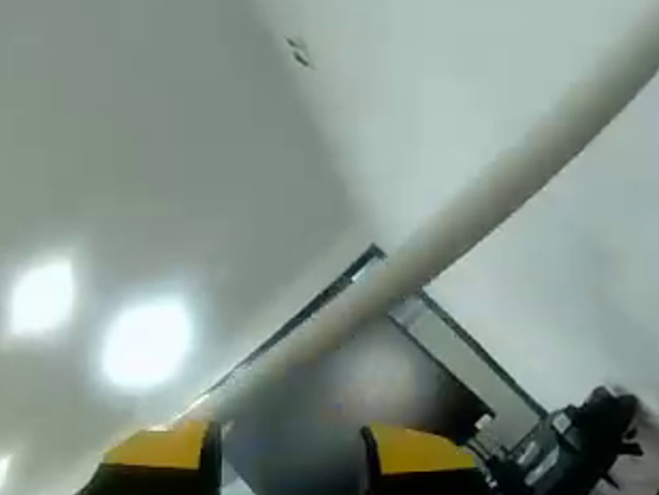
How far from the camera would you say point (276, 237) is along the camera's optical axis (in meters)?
2.406

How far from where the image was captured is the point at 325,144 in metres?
2.168

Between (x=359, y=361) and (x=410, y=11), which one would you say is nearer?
(x=359, y=361)

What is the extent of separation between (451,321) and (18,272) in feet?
7.609

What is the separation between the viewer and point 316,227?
2.588 m

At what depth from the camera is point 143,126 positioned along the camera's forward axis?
147.6 centimetres

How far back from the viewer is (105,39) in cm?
116.7

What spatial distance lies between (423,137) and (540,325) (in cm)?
84.9

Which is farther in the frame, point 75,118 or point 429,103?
point 75,118

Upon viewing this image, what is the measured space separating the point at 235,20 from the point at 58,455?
9.248ft

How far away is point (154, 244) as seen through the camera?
6.122 ft

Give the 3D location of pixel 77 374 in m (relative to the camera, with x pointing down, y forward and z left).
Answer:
(0.691, 2.037, 1.301)

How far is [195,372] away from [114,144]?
176.7cm

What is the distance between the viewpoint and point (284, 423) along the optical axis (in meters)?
0.862

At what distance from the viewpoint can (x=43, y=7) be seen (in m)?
0.963

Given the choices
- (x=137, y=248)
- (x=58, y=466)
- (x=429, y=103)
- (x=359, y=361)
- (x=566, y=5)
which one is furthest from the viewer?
(x=58, y=466)

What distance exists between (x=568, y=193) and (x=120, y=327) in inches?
78.88

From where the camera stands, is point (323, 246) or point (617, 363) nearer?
point (617, 363)

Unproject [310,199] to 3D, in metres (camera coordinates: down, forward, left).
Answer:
(-0.255, 2.384, 0.101)

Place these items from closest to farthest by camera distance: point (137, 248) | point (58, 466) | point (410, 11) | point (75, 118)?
point (410, 11), point (75, 118), point (137, 248), point (58, 466)

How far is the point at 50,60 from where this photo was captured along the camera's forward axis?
3.555ft

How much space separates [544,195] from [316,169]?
1435 mm

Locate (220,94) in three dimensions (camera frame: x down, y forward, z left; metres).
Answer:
(-0.580, 1.609, 0.409)
